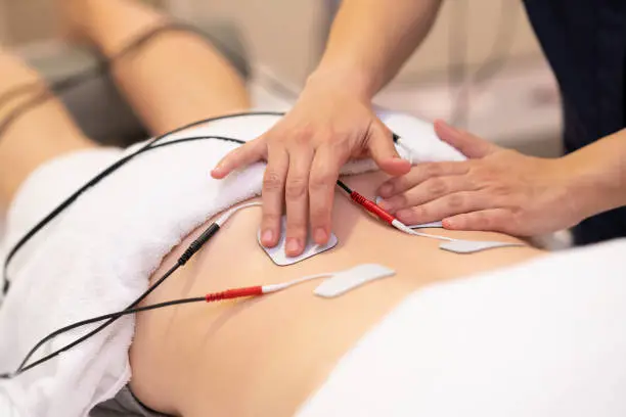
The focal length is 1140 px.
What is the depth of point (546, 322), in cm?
72.6
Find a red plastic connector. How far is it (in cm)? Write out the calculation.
Location: (234, 293)
Edges: (205, 297), (262, 289)
Apparent size = √((262 - 205)² + (297 - 289)²) = 58 px
True size ≈ 4.3 cm
Depth = focal length · true size / apparent size = 1140 · 4.3 / 58 = 84.5 cm
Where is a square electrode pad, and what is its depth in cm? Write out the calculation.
Location: (305, 255)
Edges: (262, 247), (336, 245)
Apparent size = √((336 - 262)² + (247 - 245)²) = 74 px
True size ≈ 5.7 cm
Depth = focal length · true size / apparent size = 1140 · 5.7 / 74 = 87.8 cm
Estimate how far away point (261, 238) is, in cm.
88.0
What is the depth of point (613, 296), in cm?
73.1
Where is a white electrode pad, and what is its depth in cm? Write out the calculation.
Location: (474, 245)
Edges: (439, 246), (522, 244)
Apparent size = √((522 - 439)² + (246 - 244)²) = 83 px
True size ≈ 6.3 cm
Depth = focal length · true size / apparent size = 1140 · 6.3 / 83 = 86.5 cm
